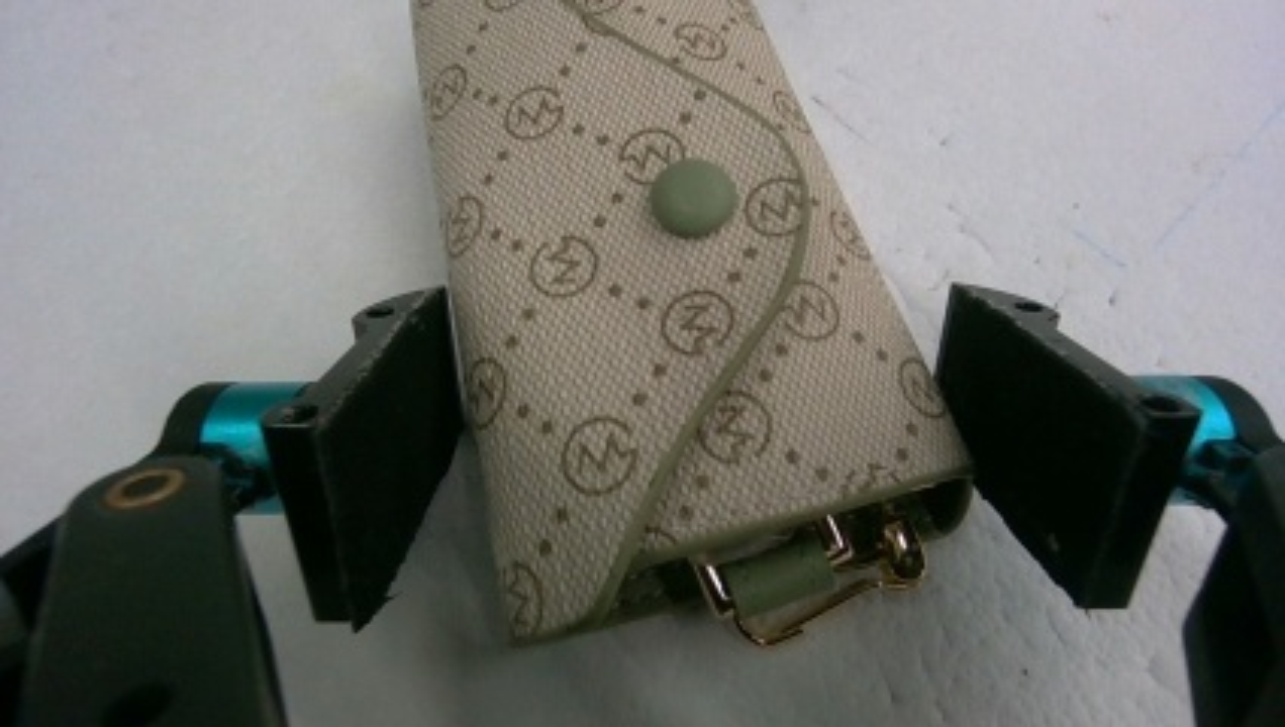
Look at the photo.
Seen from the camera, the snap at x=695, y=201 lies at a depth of 75 mm.
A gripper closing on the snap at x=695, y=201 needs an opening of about 10 mm.
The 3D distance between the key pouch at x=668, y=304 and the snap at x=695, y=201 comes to 12 mm.
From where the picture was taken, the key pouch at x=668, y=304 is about 73 mm away.
